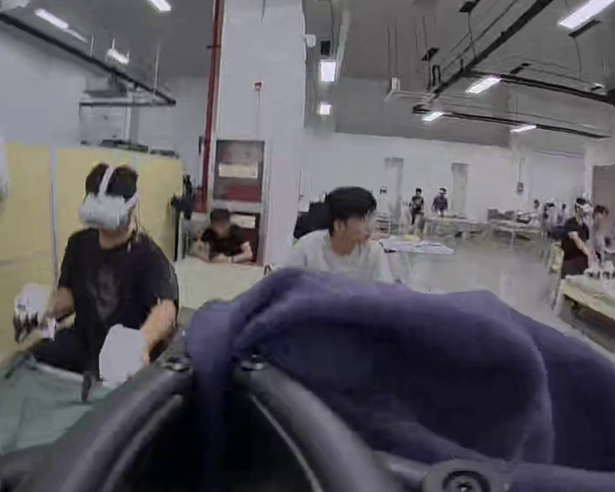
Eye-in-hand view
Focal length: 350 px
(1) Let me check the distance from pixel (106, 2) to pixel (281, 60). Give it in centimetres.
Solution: 554
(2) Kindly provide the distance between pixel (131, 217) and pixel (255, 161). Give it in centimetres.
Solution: 272
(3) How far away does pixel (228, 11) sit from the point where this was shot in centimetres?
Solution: 369
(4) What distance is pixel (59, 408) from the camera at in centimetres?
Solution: 85
